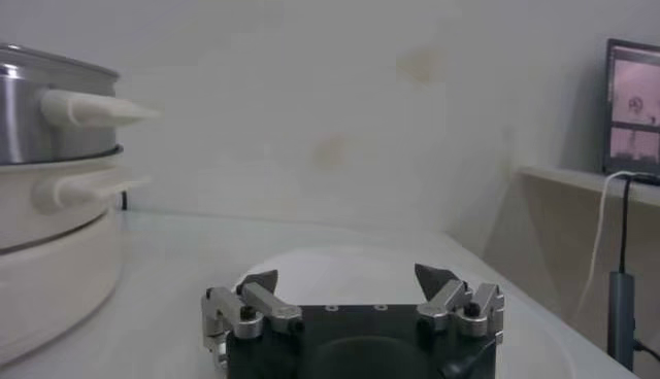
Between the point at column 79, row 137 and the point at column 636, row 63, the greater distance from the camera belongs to the point at column 636, row 63.
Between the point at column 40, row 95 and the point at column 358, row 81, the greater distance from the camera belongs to the point at column 358, row 81.
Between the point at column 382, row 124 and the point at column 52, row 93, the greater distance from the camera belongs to the point at column 382, row 124.
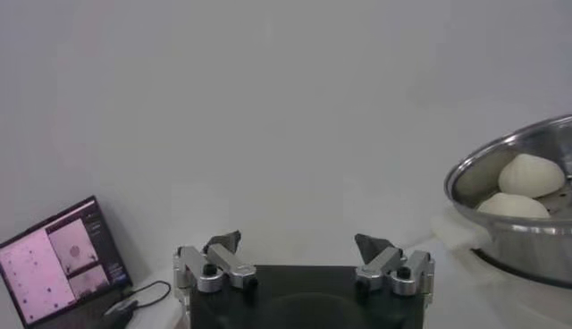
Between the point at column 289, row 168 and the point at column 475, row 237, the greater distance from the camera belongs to the point at column 289, row 168.
